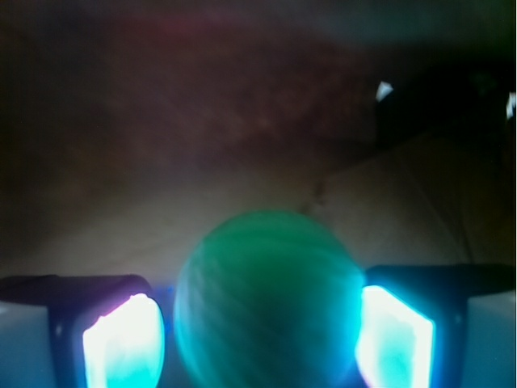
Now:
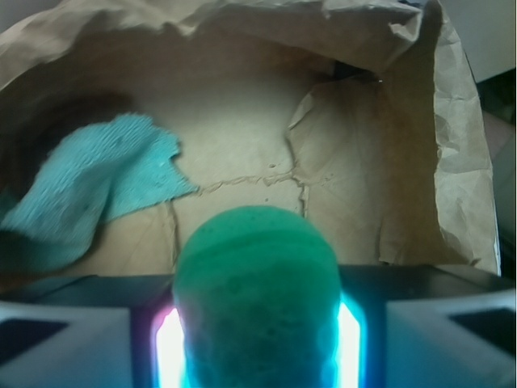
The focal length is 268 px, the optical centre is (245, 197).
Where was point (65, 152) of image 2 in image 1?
out of view
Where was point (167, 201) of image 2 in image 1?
out of view
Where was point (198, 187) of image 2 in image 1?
out of view
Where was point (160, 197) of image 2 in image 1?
out of view
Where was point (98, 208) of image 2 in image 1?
out of view
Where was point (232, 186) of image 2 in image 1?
out of view
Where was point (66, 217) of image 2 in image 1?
out of view
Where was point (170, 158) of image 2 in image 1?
out of view
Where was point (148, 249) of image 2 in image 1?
out of view
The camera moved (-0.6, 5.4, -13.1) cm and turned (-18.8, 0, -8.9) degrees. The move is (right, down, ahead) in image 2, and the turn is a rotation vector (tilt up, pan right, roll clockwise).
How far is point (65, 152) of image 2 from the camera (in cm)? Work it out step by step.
In image 1: out of view, so can't triangulate
Depth by eye ≈ 14.3 cm
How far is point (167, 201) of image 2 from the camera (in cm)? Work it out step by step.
In image 1: out of view, so can't triangulate
Depth by eye ≈ 20.4 cm
